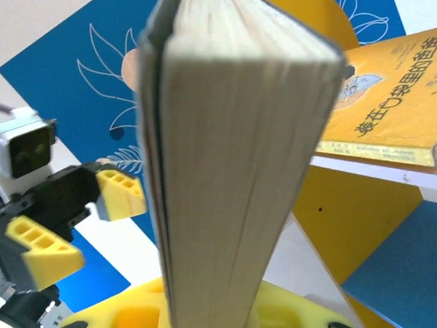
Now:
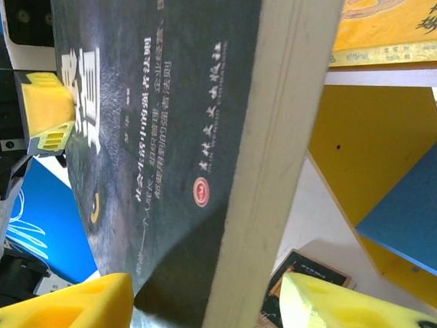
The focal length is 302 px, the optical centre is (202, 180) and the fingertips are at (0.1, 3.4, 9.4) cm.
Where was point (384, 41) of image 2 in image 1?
[332, 137]
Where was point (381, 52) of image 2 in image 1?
[330, 145]
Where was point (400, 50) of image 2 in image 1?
[342, 146]
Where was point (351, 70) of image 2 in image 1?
[317, 155]
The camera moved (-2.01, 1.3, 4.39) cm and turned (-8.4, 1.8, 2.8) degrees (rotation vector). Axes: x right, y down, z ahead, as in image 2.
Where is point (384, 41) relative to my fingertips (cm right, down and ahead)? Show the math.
Same point in image 1: (332, 137)
Lens distortion: small
With the camera's turn undone = (332, 137) rotated by (8.4, -1.8, -2.8) degrees = (322, 85)
Parallax in x = 322 - 384 = -62 px
Pixels from centre = 322 - 202 = 120 px
Depth = (focal length · move right - pixels from centre · move ahead) / parallax = (302 · (-2.01) - 120 · 4.39) / (-62) = (-607.02 - 526.8) / (-62) = -1133.82 / (-62) = 18.3 cm
Right of the camera = (x - centre x) · depth / focal length = (384 - 202) · 18.3 / 302 = 11.0 cm
Down from the camera = (y - centre y) · depth / focal length = (41 - 180) · 18.3 / 302 = -8.4 cm
From the fingertips = (right, down, depth) - fingertips = (11.0, -8.4, 18.3) - (0.1, 3.4, 9.4) = (10.9, -11.8, 8.9) cm
If I closed now, would that point be between the fingertips? no
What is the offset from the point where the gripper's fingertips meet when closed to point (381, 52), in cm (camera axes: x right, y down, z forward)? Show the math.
Same point in image 1: (330, 145)
Lens distortion: small
With the camera's turn undone = (330, 145) rotated by (8.4, -1.8, -2.8) degrees = (320, 94)
Parallax in x = 320 - 381 = -61 px
Pixels from centre = 320 - 202 = 118 px
Depth = (focal length · move right - pixels from centre · move ahead) / parallax = (302 · (-2.01) - 118 · 4.39) / (-61) = (-607.02 - 518.02) / (-61) = -1125.04 / (-61) = 18.4 cm
Right of the camera = (x - centre x) · depth / focal length = (381 - 202) · 18.4 / 302 = 10.9 cm
Down from the camera = (y - centre y) · depth / focal length = (52 - 180) · 18.4 / 302 = -7.8 cm
From the fingertips = (right, down, depth) - fingertips = (10.9, -7.8, 18.4) - (0.1, 3.4, 9.4) = (10.8, -11.2, 9.0) cm
If I closed now, would that point be between the fingertips? no
